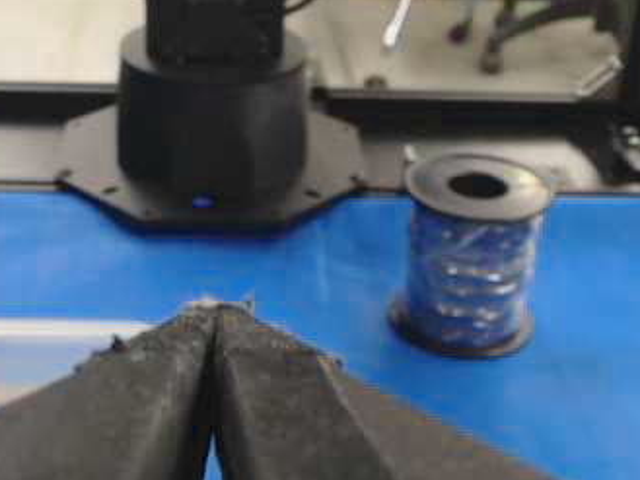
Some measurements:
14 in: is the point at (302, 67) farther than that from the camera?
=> Yes
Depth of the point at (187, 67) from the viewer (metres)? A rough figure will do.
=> 0.72
